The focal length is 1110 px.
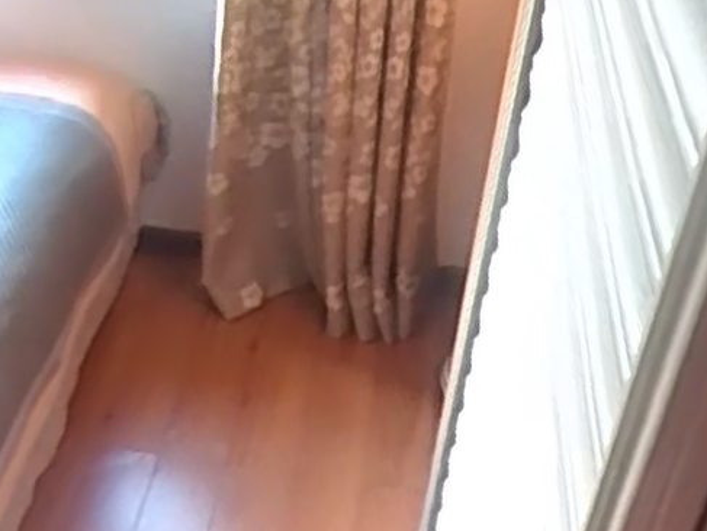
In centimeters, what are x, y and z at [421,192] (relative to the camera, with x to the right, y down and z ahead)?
(13.6, -14.5, 221.1)

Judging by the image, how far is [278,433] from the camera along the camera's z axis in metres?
2.19

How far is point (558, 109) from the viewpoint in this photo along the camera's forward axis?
1.36 metres

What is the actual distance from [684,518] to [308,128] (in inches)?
69.81

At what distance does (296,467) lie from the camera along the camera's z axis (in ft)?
6.97

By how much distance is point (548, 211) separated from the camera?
1.47 meters

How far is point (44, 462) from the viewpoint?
1.89m

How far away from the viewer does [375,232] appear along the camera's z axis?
2.27 meters

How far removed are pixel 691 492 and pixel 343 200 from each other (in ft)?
5.93

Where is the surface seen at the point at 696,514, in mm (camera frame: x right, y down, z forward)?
(152, 111, 490)

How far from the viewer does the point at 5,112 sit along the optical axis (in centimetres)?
201.1

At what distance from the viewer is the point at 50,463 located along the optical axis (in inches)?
74.82

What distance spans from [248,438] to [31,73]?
34.61 inches

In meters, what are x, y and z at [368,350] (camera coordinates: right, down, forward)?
(0.031, 0.181, 2.348)

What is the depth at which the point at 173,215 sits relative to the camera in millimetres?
2470

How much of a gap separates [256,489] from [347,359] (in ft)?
1.35
